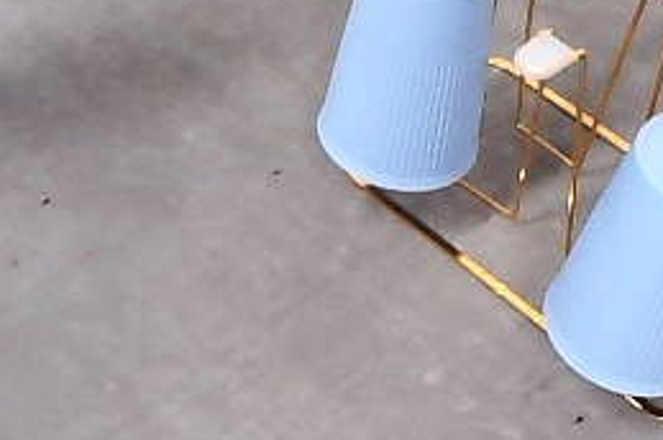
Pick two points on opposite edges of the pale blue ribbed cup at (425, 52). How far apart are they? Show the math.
Physical size ≈ 6.3 cm
Opposite edges: (342, 43), (485, 59)
Apparent size = √((485 - 342)² + (59 - 43)²) = 144 px
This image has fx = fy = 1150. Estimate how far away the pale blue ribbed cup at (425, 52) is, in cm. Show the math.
Depth = focal length · physical size / apparent size = 1150 · 6.3 / 144 = 50.3 cm
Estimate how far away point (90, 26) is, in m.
0.665
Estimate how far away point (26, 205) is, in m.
0.594
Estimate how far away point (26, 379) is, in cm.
54.0
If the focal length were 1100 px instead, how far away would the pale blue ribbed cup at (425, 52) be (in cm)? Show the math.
Depth = focal length · physical size / apparent size = 1100 · 6.3 / 144 = 48.1 cm
